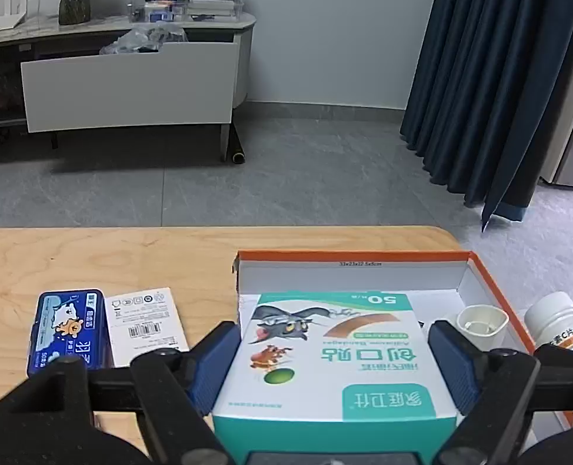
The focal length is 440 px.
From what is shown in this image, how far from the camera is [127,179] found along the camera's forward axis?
127.6 centimetres

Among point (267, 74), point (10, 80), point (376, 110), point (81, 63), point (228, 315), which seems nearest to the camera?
point (228, 315)

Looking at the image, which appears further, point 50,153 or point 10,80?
point 50,153

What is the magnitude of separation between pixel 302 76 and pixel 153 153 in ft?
2.193

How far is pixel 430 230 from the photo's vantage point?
0.522 metres

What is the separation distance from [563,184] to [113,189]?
170.3 cm

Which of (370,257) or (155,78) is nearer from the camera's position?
(370,257)

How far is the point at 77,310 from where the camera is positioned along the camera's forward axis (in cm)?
31.8

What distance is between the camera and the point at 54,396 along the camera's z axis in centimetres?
7.8

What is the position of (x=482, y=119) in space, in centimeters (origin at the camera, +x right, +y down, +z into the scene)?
(60.6, -35.9, 124.3)

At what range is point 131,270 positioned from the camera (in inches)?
16.16

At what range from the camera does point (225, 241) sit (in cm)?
46.1

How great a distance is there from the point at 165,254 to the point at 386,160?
1273 millimetres

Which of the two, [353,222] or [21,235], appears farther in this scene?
[353,222]

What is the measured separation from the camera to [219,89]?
114.9 cm

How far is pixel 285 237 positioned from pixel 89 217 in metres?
0.819

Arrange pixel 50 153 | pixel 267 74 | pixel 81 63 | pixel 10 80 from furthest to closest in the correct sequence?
pixel 267 74 → pixel 50 153 → pixel 10 80 → pixel 81 63

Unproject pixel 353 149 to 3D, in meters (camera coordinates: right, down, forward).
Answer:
(0.248, -0.312, 1.616)

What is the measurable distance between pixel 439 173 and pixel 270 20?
0.835 metres

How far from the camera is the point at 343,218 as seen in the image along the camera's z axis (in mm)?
1227

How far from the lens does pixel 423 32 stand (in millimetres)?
1601

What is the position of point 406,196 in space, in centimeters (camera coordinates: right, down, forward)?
(38.5, -11.6, 137.0)

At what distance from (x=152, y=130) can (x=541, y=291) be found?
1406 millimetres
